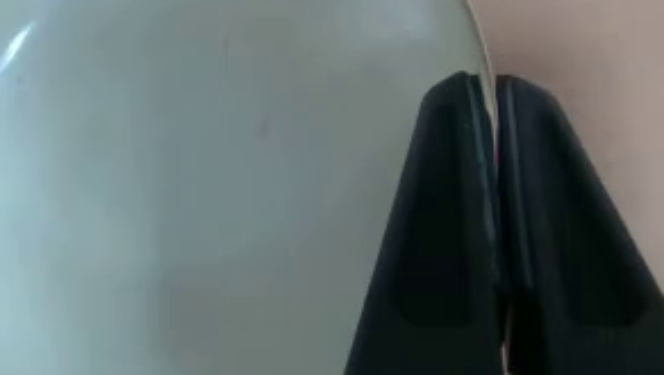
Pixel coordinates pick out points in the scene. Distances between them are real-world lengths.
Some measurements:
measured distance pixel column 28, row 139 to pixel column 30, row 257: 1.1 inches.
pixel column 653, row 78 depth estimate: 6.1 inches.
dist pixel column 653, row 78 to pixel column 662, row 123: 0.4 inches.
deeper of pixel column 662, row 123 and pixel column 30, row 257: Pixel column 30, row 257.
